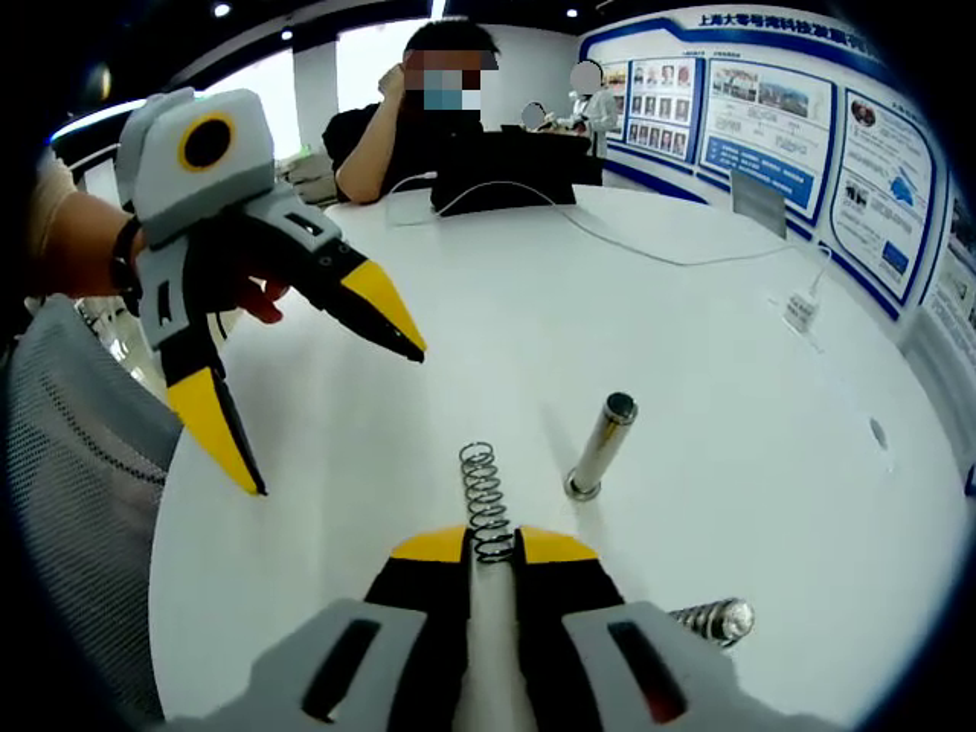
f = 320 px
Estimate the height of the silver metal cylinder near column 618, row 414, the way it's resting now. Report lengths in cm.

5.8

